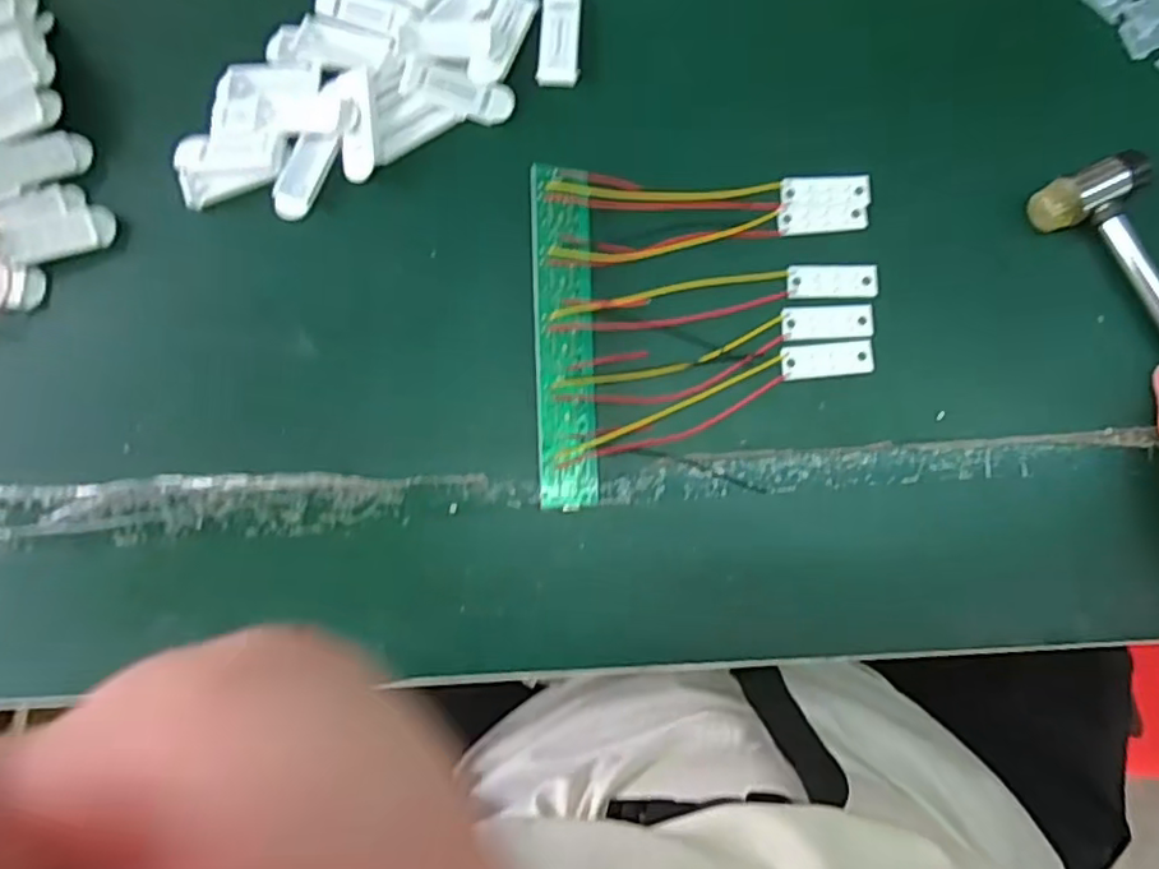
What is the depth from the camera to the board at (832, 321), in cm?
38.9
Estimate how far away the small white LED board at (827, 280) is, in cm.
39.4
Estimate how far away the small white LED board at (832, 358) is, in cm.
38.5
